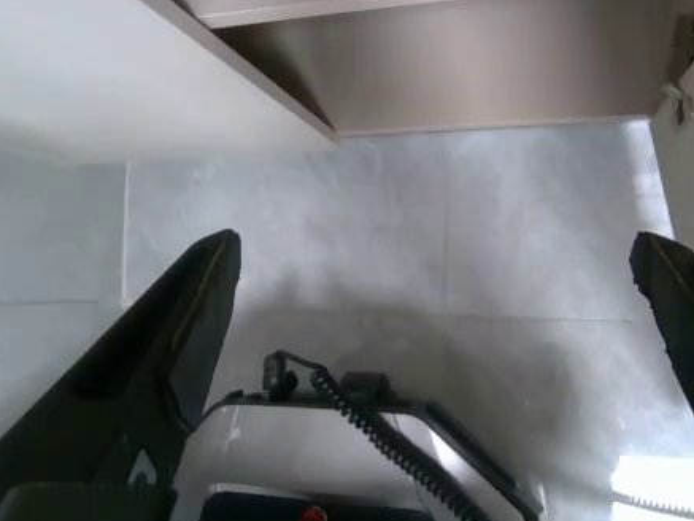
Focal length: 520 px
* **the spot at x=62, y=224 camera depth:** 32 in
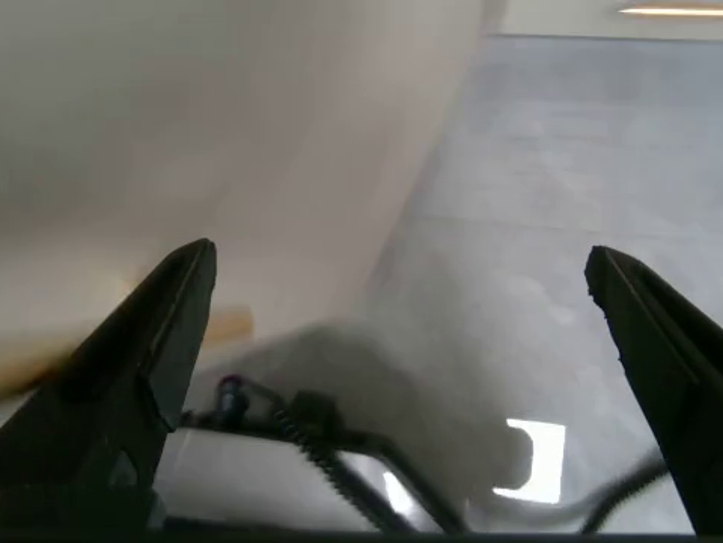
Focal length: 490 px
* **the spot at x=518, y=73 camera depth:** 27 in
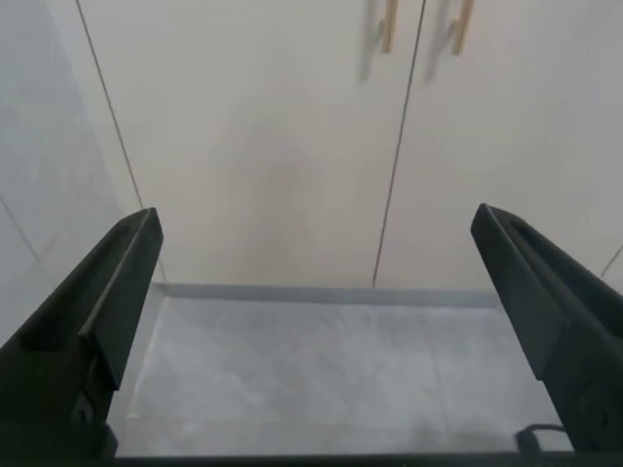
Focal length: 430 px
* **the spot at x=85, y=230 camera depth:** 22 in
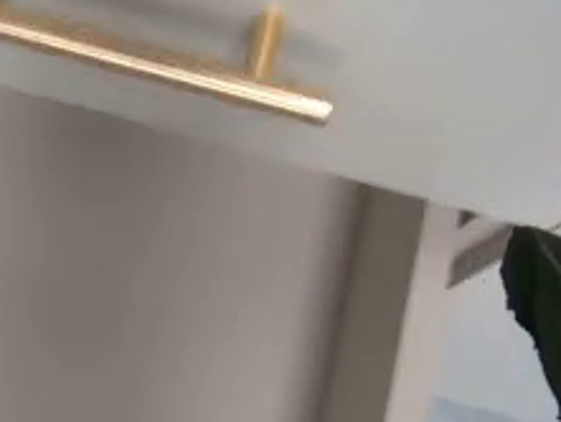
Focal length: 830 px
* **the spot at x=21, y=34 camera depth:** 11 in
